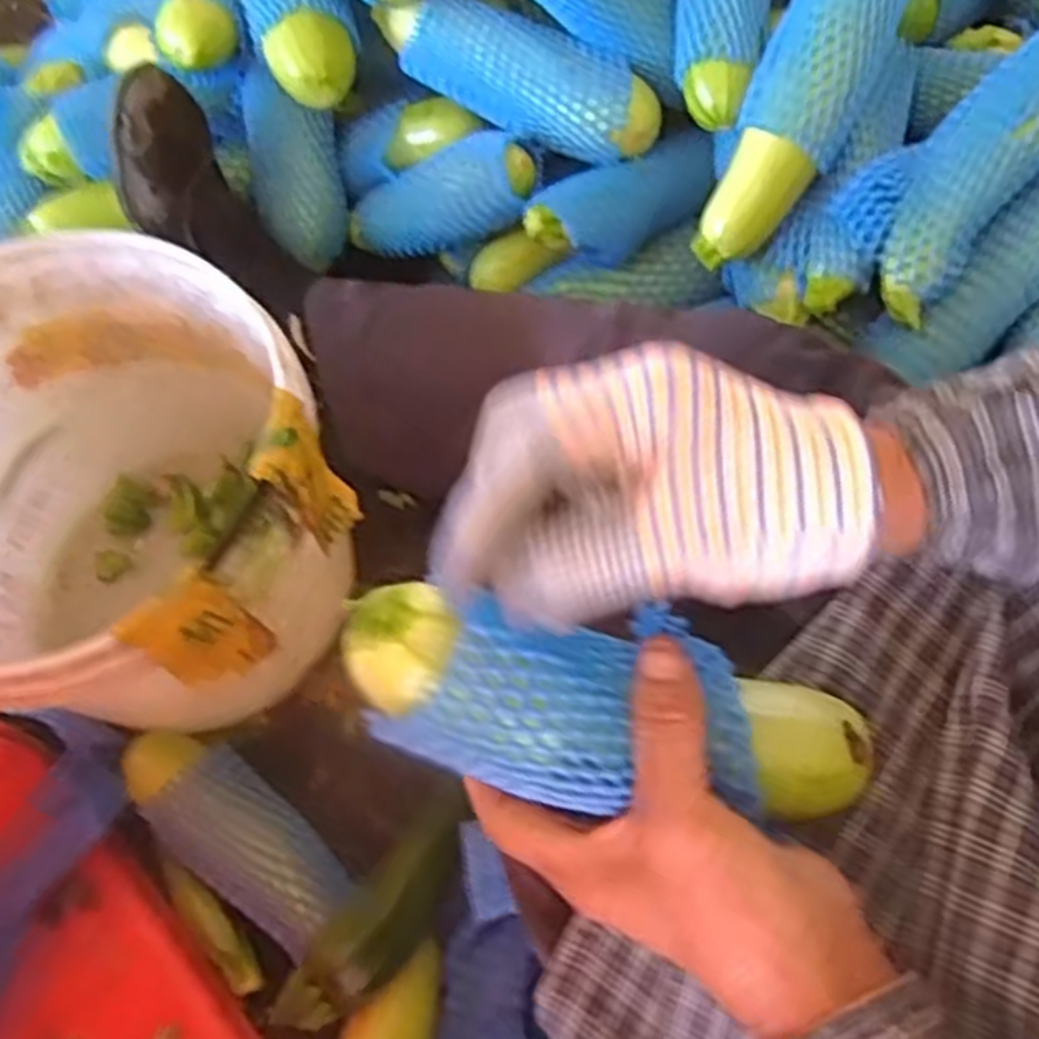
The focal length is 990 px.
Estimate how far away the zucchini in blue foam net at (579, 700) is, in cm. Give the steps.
Edges: (352, 686), (873, 737)
Physical size ≈ 19.2 cm
Size in the image = √((873 - 352)² + (737 - 686)²) = 523 px
Depth = focal length × physical size / size in the image = 990 × 19.2 / 523 = 36.3 cm
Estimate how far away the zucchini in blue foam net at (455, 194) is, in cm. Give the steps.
Edges: (354, 241), (533, 160)
Physical size ≈ 14.4 cm
Size in the image = √((533 - 354)² + (241 - 160)²) = 196 px
Depth = focal length × physical size / size in the image = 990 × 14.4 / 196 = 72.7 cm
